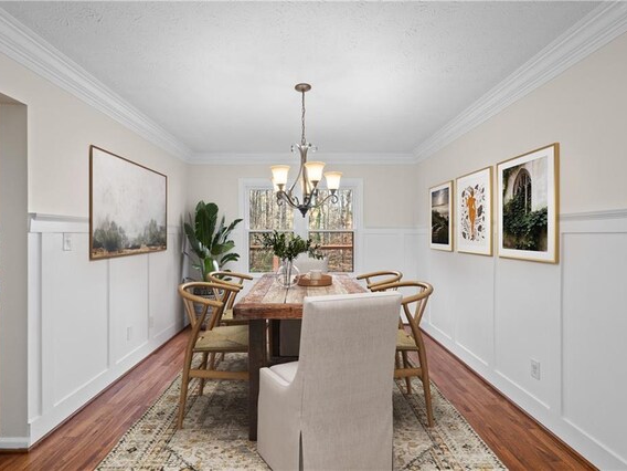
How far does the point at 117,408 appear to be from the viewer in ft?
9.67

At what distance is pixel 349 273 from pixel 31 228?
4.02 metres

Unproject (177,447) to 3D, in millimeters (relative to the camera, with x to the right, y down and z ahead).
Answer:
(-806, 1253, 2387)

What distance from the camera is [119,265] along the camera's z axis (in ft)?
11.7

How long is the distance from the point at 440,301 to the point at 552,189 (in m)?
2.30

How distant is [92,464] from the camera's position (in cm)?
223

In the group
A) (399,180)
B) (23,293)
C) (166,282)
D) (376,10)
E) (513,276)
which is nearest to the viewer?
(376,10)

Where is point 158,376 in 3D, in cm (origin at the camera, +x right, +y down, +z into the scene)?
(-137, 125, 357)

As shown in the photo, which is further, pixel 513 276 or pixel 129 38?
pixel 513 276

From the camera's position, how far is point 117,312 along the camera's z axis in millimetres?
3519

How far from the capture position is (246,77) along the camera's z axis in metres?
2.91

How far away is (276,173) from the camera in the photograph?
320cm

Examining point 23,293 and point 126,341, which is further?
point 126,341

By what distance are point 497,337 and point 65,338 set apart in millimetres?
3194

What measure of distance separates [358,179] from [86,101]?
3511 mm

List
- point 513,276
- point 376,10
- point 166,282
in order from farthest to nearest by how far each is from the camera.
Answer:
1. point 166,282
2. point 513,276
3. point 376,10

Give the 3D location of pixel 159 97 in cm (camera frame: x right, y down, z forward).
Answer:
(-129, -116, 339)

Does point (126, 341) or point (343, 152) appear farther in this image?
point (343, 152)

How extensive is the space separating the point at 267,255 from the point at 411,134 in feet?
8.54

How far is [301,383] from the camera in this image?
6.18ft

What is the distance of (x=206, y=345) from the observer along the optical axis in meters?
2.71

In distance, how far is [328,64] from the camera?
8.71 feet

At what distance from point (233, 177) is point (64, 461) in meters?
3.97
